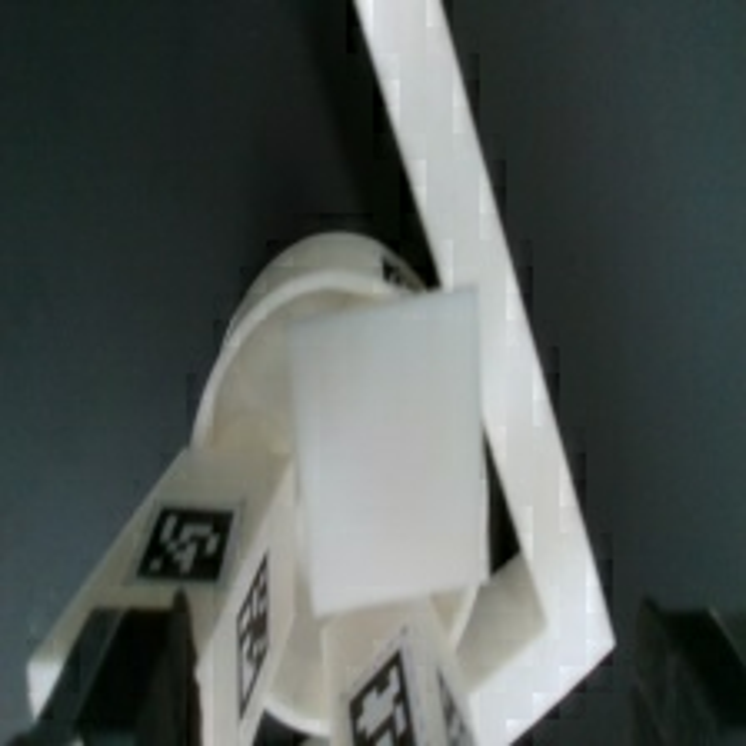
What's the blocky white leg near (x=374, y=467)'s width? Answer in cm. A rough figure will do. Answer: I'd estimate 3 cm.
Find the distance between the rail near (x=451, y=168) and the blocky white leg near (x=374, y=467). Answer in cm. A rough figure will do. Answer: Roughly 8 cm.
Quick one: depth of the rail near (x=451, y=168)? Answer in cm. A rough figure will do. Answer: Maybe 16 cm.
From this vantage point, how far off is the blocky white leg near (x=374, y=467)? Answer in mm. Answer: I'd estimate 96 mm.
